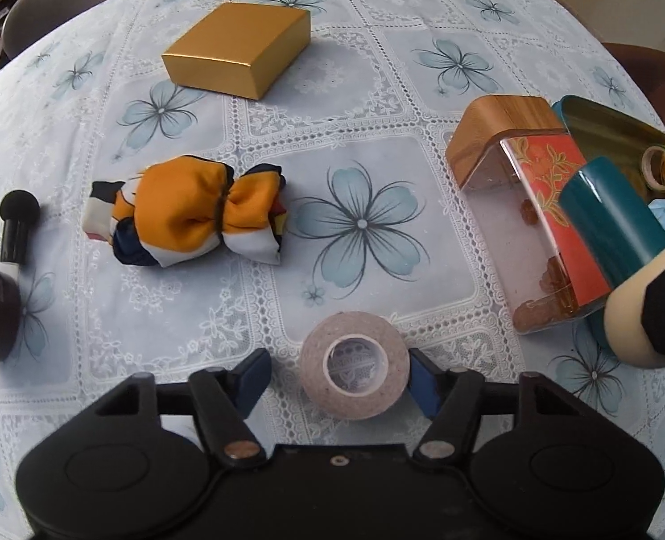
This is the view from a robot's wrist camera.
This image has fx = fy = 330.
| wooden cap (x, y) | column 502, row 122 |
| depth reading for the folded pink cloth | Folded pink cloth not found |
| distance between the point at column 88, row 216 and the point at column 369, row 319 | 0.161 m |
| estimated depth of the point at column 288, row 279 | 0.181 m |
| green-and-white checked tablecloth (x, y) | Not in this picture |
